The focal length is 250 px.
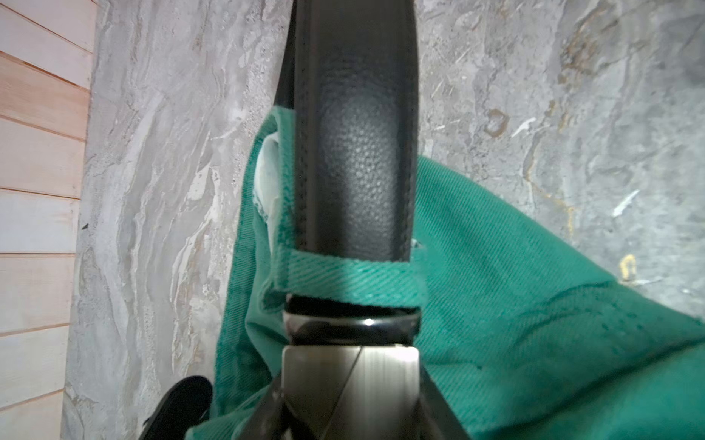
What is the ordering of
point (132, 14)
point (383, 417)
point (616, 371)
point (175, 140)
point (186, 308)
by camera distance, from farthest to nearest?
point (132, 14) > point (175, 140) > point (186, 308) > point (616, 371) > point (383, 417)

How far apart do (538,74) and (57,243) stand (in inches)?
18.49

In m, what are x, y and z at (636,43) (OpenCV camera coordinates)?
(0.130, -0.076, 0.120)

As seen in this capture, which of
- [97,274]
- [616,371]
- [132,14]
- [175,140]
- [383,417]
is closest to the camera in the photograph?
[383,417]

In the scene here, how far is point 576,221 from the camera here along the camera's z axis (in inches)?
4.73

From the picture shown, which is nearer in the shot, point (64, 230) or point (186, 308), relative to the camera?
point (186, 308)

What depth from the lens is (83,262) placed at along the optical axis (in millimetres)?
278

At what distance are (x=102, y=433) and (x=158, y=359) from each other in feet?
0.358

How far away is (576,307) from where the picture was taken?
113 mm

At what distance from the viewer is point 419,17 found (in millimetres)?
161

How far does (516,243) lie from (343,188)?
97 millimetres

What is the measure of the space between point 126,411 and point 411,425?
29.6cm

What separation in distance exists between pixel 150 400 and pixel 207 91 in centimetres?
25.8

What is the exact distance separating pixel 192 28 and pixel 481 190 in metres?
0.292

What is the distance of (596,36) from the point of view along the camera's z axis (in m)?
0.126

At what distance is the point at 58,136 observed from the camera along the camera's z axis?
0.961 feet

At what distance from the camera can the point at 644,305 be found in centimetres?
10.6

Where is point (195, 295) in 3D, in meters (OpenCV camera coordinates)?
(-0.130, 0.059, 0.207)

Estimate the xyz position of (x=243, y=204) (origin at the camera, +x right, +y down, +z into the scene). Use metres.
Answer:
(-0.074, -0.009, 0.171)

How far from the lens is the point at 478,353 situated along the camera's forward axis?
122mm

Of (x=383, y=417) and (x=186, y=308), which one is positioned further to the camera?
(x=186, y=308)

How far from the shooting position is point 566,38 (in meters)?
0.130

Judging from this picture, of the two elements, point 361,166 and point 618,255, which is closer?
point 361,166
